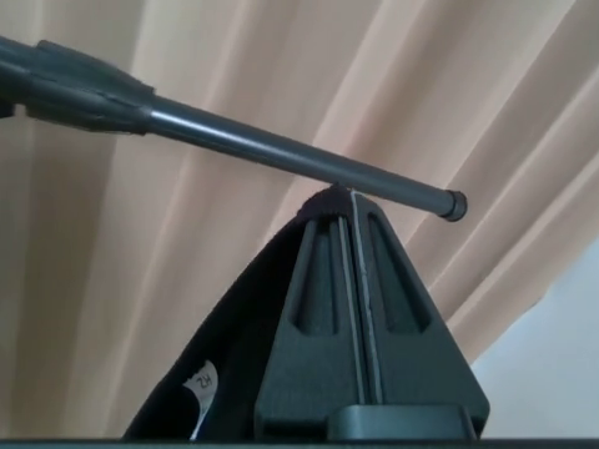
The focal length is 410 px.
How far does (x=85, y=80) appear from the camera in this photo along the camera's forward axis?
17.5 centimetres

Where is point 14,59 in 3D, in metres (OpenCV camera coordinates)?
(-0.115, -0.067, 0.165)

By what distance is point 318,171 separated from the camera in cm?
24.2

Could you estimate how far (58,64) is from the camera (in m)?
0.17

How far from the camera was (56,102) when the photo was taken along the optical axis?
0.17 m

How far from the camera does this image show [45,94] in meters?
0.17

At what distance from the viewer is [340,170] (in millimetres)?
247

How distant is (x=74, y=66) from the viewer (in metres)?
0.17

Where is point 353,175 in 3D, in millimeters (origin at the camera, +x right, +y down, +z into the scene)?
(34, -31, 252)

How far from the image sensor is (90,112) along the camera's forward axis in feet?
0.58

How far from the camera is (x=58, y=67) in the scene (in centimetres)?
17.0

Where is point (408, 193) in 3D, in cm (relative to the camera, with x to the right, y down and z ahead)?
(7.6, -2.1, 27.8)
